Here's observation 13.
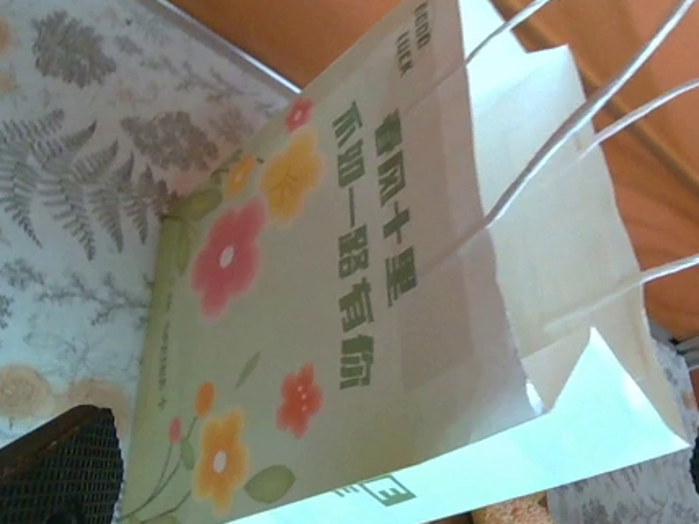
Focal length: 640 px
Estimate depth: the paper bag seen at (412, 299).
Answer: 22.3 cm
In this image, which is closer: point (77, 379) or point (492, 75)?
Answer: point (492, 75)
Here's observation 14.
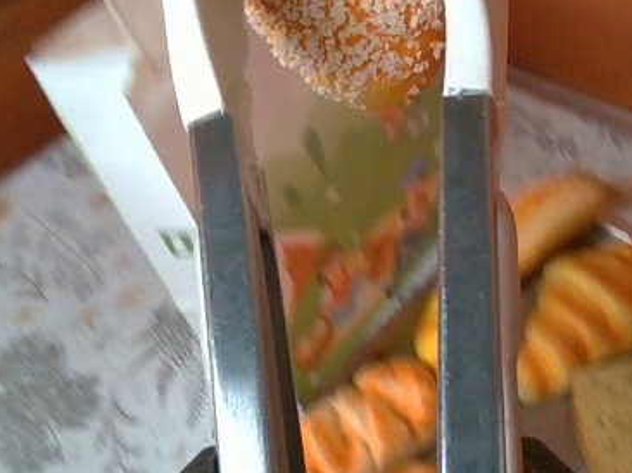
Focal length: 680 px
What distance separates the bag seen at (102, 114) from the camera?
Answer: 35.1 cm
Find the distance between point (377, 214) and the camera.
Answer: 44.6 cm
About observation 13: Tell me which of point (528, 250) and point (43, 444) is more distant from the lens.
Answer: point (528, 250)
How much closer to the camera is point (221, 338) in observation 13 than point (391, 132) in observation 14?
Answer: 9.6 cm
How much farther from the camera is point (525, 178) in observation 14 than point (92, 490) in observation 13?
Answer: 47.9 cm
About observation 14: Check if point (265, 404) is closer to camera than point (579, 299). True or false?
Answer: true
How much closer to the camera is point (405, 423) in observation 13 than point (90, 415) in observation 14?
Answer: 30.4 cm
